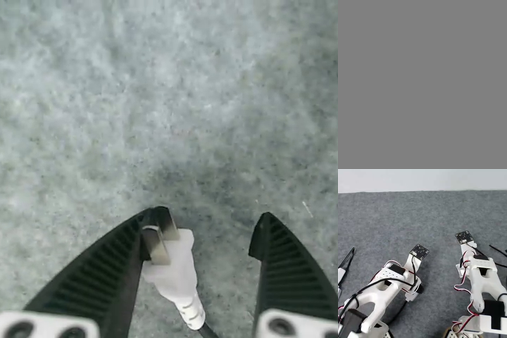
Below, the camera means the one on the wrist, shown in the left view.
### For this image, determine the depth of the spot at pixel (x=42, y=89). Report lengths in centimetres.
11.5 centimetres

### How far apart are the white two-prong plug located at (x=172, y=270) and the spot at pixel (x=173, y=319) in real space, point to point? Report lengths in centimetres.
3.8 centimetres

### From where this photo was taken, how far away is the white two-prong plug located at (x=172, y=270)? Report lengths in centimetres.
11.3 centimetres

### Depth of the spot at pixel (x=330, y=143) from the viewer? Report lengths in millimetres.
124 millimetres

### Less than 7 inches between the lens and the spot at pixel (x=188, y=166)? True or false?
true

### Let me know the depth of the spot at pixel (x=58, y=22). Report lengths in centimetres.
11.1 centimetres

